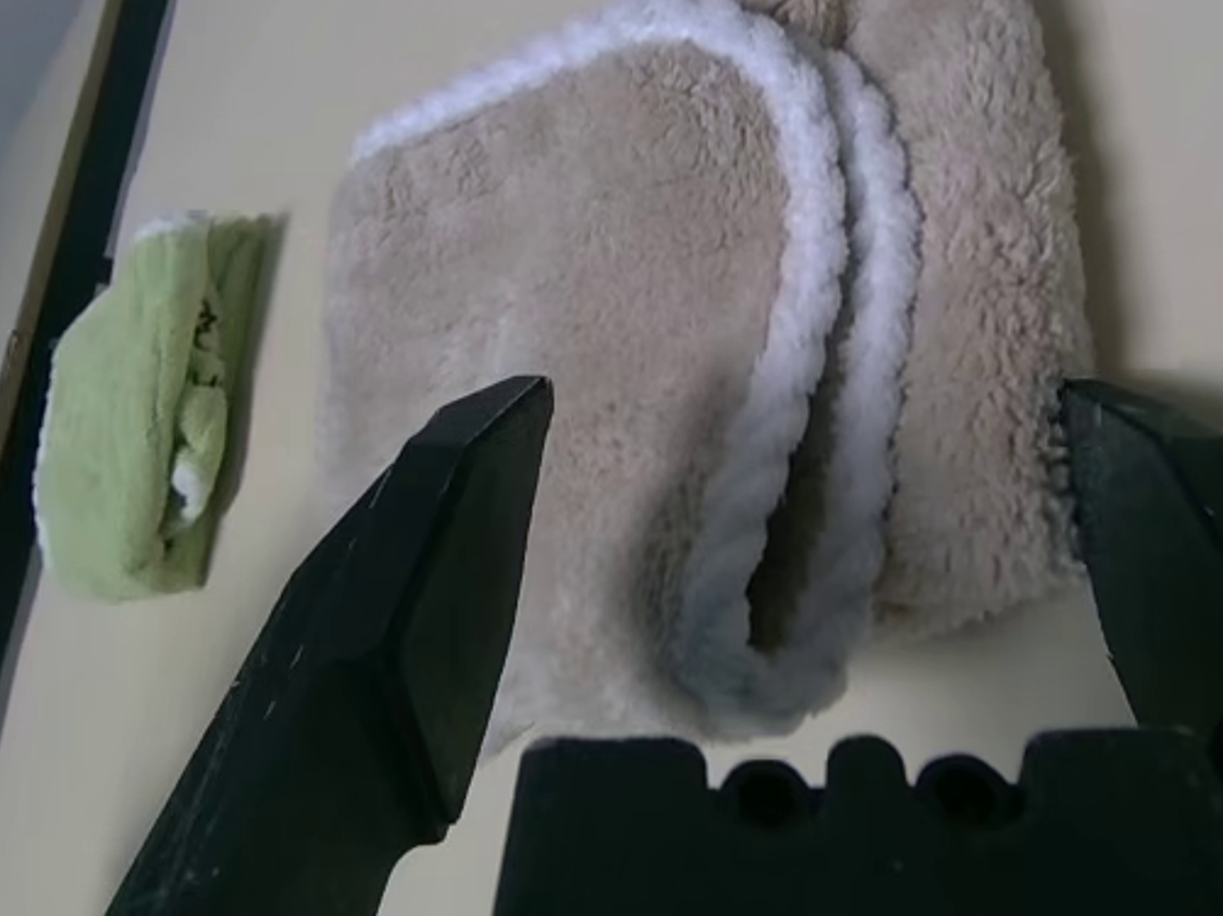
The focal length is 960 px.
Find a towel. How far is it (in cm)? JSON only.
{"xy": [133, 440], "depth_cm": 31.9}
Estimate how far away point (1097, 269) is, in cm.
12.5
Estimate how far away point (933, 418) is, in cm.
11.9
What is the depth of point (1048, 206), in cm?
11.7
